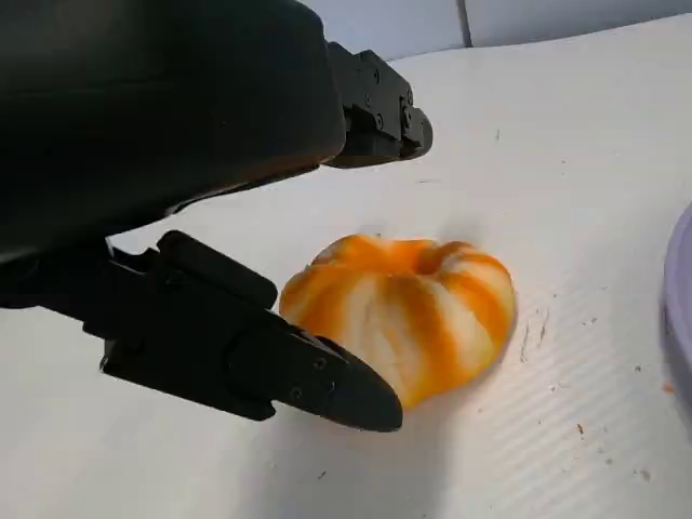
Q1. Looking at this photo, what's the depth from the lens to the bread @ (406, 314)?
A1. It's roughly 17.2 centimetres from the lens.

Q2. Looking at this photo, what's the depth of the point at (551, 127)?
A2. It's roughly 29.6 centimetres from the lens.

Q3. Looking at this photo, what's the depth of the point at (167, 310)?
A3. It's roughly 8.3 centimetres from the lens.

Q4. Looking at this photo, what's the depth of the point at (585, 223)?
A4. It's roughly 22.9 centimetres from the lens.

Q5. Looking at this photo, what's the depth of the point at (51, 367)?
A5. It's roughly 30.5 centimetres from the lens.

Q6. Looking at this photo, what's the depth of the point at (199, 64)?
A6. It's roughly 6.2 centimetres from the lens.

